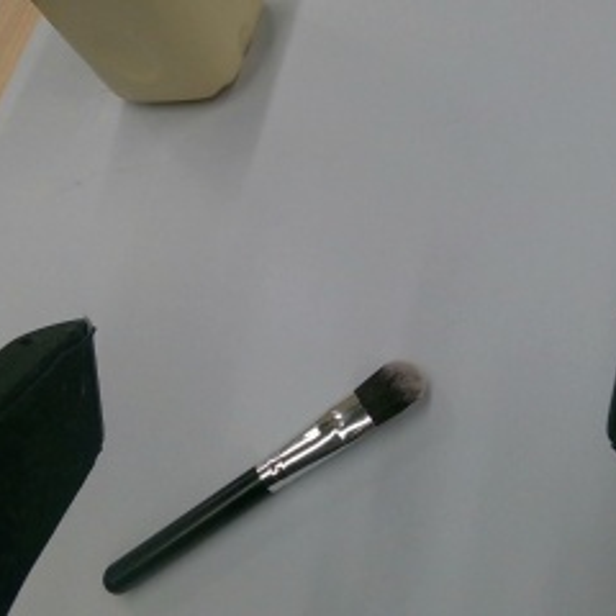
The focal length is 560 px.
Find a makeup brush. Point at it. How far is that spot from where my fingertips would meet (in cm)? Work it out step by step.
Where the fingertips would meet: pixel (341, 345), depth ≈ 11.4 cm
Makeup brush: pixel (393, 388), depth ≈ 20.0 cm
Forward = object depth − fingertip depth = 20.0 − 11.4 = 8.6 cm
Right of the fingertips ≈ 2.6 cm
Down from the fingertips ≈ 2.1 cm
Straight-line distance = √(forward² + right² + down²) = √(8.6² + 2.6² + 2.1²) = 9.2 cm
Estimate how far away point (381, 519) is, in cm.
19.2
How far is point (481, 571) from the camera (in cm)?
17.6
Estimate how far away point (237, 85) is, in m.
0.295
